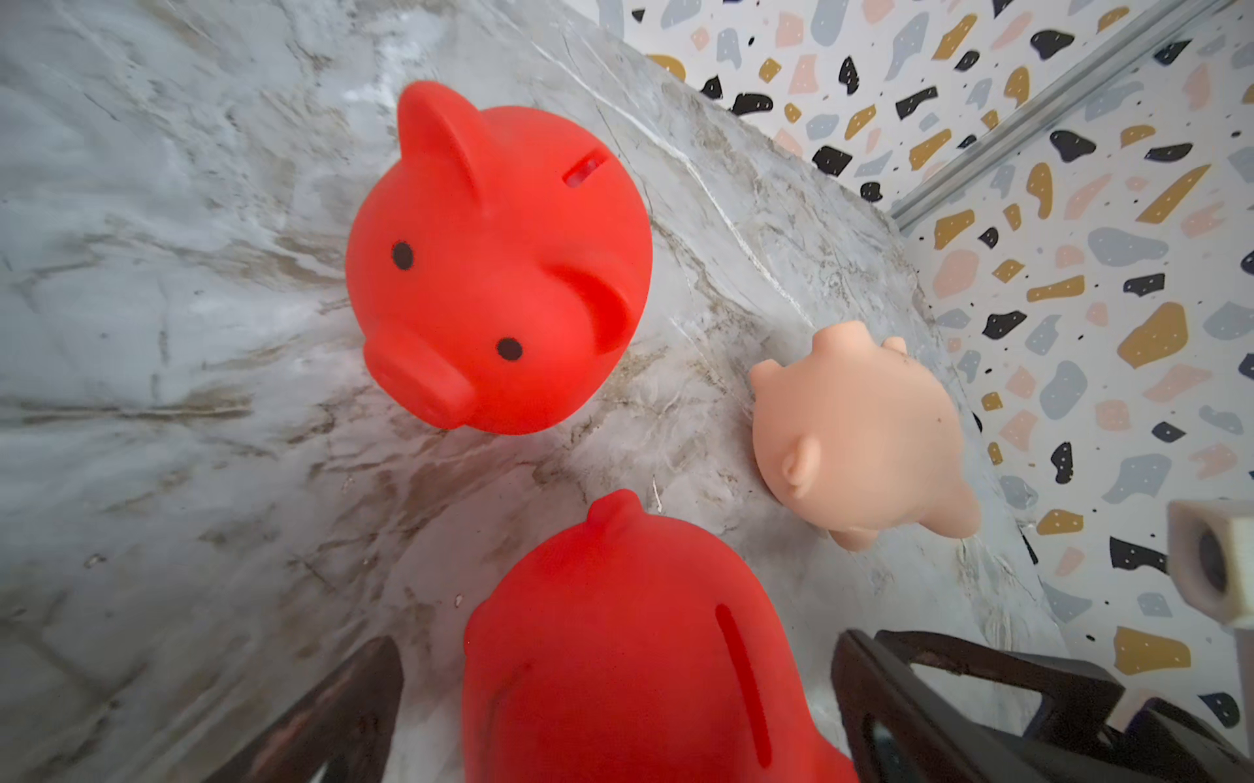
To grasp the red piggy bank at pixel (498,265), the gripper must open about 9 cm.
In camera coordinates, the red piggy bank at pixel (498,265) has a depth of 12 cm.
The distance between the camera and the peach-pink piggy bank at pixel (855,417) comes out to 22 cm.
